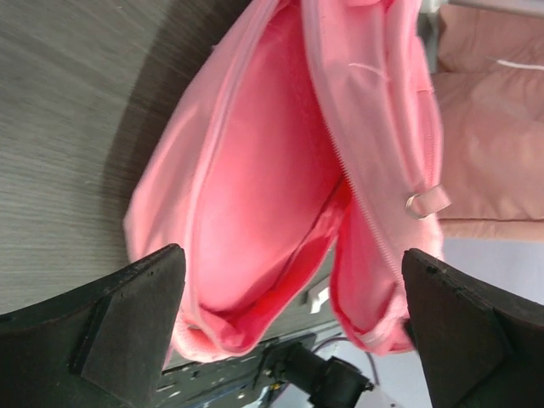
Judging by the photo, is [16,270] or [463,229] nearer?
[16,270]

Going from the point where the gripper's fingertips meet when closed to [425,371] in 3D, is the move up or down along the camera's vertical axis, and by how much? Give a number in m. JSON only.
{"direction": "down", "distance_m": 0.036}

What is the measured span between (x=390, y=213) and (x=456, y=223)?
0.395 m

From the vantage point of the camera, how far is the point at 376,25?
0.210 meters

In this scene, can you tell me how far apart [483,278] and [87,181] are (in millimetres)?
821

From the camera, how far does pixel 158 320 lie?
122mm

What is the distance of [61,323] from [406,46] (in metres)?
0.209

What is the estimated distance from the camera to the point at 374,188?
7.81 inches

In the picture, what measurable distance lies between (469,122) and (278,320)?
41.6 cm

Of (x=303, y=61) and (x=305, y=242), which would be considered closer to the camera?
(x=303, y=61)

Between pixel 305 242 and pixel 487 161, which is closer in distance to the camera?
pixel 305 242

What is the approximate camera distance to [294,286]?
42.1cm

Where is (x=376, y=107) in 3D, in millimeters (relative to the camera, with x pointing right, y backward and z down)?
(58, -199, -53)

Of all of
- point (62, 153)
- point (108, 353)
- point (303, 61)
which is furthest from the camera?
point (303, 61)

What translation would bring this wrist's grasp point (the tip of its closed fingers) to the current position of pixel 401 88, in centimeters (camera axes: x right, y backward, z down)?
(6.4, -5.0, -8.3)

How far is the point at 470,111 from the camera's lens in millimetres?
539

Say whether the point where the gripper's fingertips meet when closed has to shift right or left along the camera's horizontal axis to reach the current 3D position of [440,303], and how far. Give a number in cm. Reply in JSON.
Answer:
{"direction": "right", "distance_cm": 4.0}

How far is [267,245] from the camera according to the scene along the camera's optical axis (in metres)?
0.362

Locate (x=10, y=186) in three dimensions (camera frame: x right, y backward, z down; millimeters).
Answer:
(-141, -208, -9)

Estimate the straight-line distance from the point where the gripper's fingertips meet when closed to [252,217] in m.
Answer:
0.183

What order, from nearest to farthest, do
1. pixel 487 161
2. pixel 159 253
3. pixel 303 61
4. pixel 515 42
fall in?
pixel 159 253
pixel 303 61
pixel 487 161
pixel 515 42

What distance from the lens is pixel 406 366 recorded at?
0.830 meters

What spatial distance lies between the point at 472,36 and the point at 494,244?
0.447m

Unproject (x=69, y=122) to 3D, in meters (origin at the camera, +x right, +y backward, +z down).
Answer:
(-0.117, -0.220, -0.047)

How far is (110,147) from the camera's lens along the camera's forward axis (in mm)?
246

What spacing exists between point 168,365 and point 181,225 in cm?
22.0

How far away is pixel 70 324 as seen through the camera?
0.252ft
